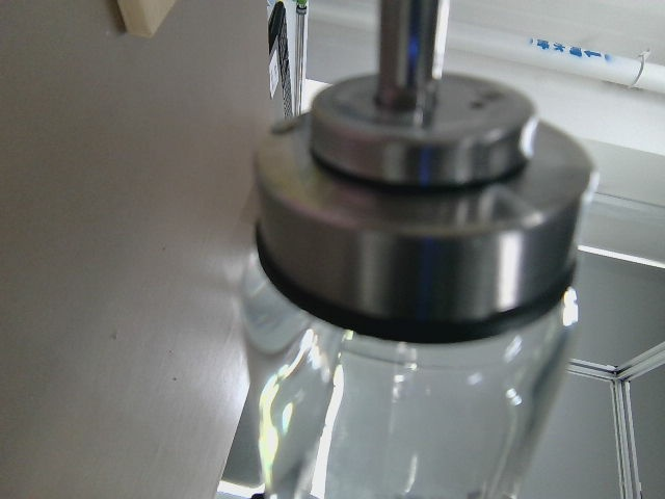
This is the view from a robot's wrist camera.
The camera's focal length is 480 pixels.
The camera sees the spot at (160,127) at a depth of 38.8 cm.
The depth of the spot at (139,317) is 43.2 cm.
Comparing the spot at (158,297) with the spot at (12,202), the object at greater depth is the spot at (158,297).
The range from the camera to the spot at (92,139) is 30.2 cm.
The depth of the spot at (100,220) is 33.1 cm.
